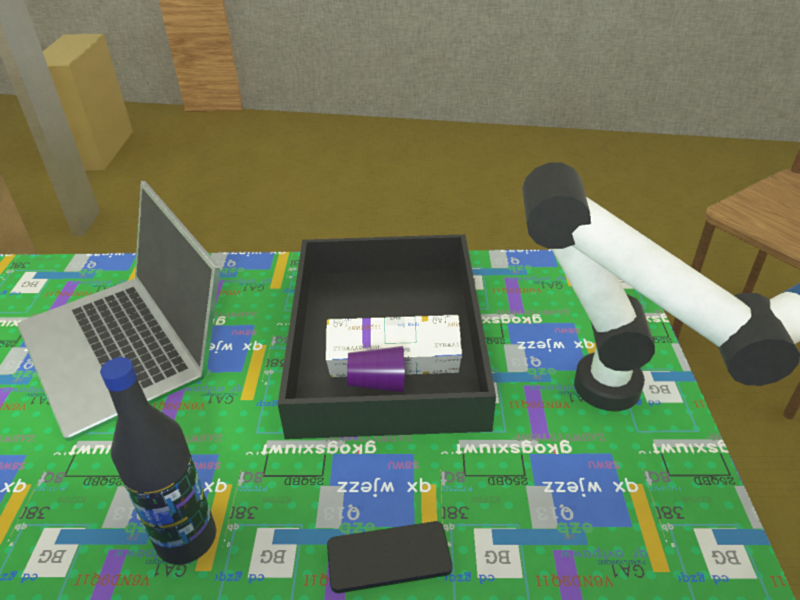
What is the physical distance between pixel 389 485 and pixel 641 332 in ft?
1.301

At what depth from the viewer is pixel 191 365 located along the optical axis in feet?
3.468

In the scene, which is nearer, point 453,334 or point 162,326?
point 453,334

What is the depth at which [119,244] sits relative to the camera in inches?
99.47

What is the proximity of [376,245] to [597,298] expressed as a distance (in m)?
0.470

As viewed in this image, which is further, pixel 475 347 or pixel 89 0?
pixel 89 0

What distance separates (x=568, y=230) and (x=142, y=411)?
519 mm

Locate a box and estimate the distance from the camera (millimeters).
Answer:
[416,334], 1006 millimeters

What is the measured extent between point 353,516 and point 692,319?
1.591 ft

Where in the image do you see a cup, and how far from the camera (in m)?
(377,369), 0.927 m

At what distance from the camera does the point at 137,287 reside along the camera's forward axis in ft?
3.993

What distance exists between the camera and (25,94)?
7.259ft

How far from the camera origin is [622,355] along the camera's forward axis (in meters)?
0.916

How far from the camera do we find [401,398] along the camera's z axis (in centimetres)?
91.0

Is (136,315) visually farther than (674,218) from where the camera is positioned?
No

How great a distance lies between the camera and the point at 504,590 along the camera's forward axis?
0.775m

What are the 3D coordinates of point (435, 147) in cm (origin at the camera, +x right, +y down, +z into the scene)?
(16.6, -71.4, 309.9)

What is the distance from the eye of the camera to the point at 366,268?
4.100 ft

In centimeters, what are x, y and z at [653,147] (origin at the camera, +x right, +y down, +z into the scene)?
(116.9, -70.3, 305.4)
